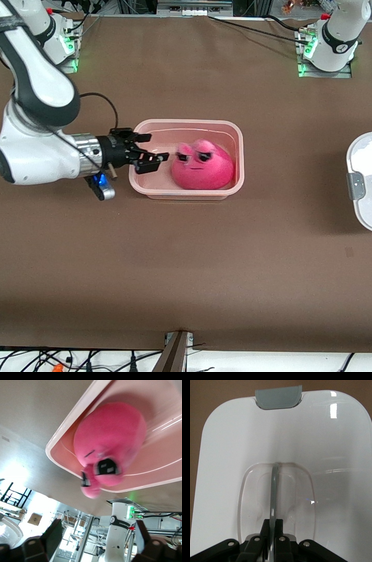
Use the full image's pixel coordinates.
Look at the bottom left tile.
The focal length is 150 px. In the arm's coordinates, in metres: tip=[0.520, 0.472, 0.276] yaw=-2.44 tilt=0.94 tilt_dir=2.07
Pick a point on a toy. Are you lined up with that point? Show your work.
Toy: at (108, 446)
Going straight down, the gripper lands at: (137, 392)
Offset right in the picture ≈ -0.026 m
Offset up in the picture ≈ -0.028 m
Picture right, in the arm's axes = (cos(yaw), sin(yaw)) = (cos(-2.44), sin(-2.44)) = (-0.764, -0.645)
Picture up, in the arm's axes = (-sin(yaw), cos(yaw)) = (0.645, -0.764)
Move = offset right · picture right + offset up · picture up = -0.026 · (-0.764, -0.645) + (-0.028) · (0.645, -0.764) = (0.002, 0.038) m
New position = tip + move = (0.520, 0.472) + (0.002, 0.038) = (0.522, 0.510) m
Length of the move = √(0.002² + 0.038²) = 0.038 m
Lined up (within 0.02 m)? 0.038 ≥ 0.02, so no
